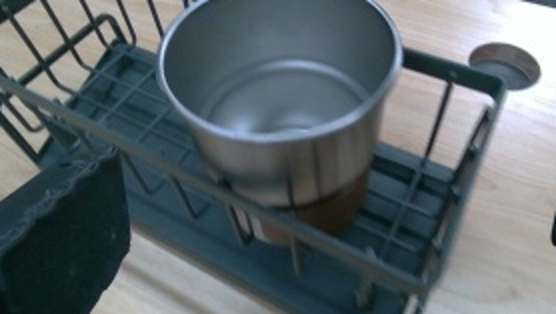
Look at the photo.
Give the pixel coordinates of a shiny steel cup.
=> (281, 99)
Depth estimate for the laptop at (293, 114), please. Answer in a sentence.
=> I don't see a laptop.
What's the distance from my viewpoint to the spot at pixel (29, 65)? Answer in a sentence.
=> That's 34.3 centimetres.
